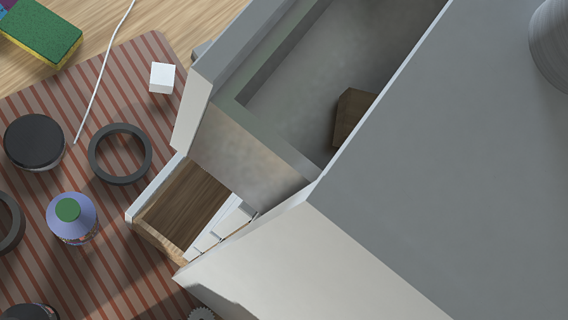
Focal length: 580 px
What is the depth value of the bottle seen at (73, 218)? 0.738 meters
How far off is the block seen at (161, 78) from whoever took this picture? 0.930 meters
Checking: how far is the spot at pixel (208, 310) from the bottle seen at (73, 218)? 0.259 meters
